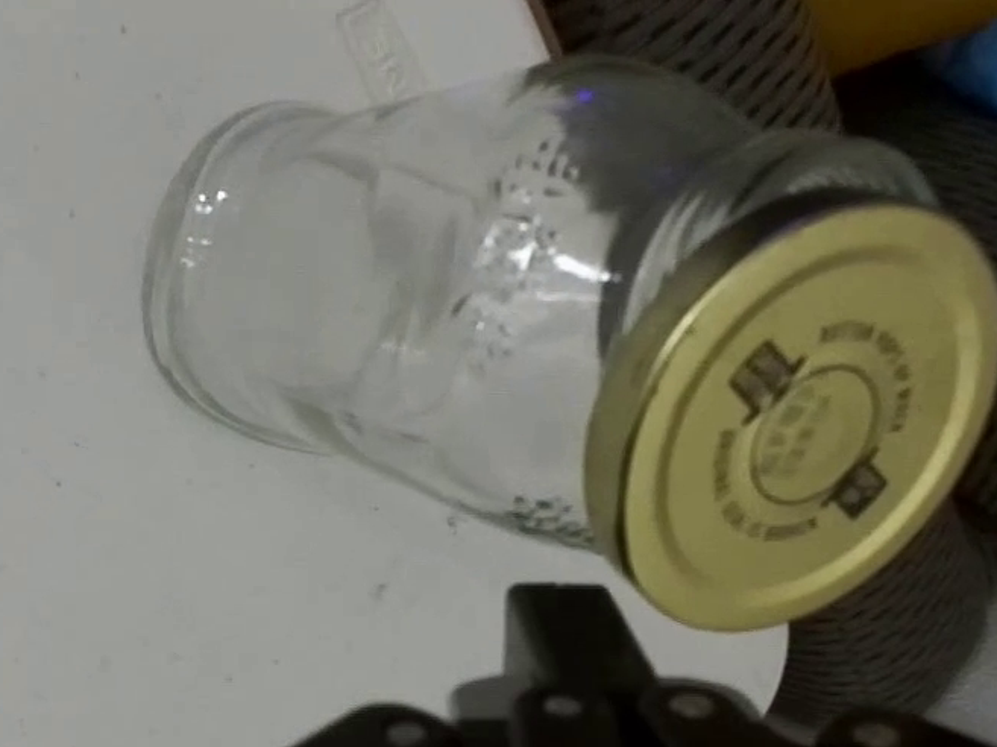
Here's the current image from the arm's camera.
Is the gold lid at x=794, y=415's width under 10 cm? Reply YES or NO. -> YES
